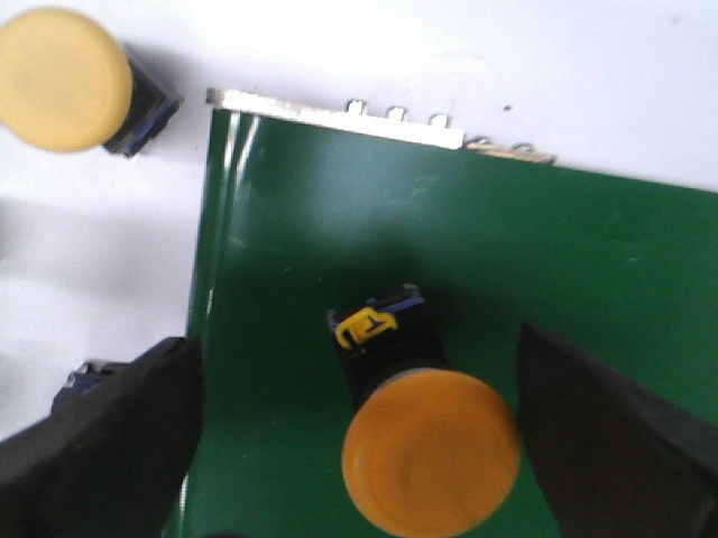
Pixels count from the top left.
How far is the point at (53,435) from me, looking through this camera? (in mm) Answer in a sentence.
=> I'd estimate 71 mm.
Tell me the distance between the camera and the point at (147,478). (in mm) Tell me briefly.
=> Estimated at 88 mm.
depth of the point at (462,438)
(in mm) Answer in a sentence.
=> I'd estimate 111 mm.
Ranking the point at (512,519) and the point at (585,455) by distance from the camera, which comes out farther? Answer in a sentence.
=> The point at (512,519) is farther.
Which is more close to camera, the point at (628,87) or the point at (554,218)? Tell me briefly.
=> The point at (554,218), it seems.
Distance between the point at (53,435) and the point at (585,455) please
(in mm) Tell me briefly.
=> Roughly 79 mm in a straight line.
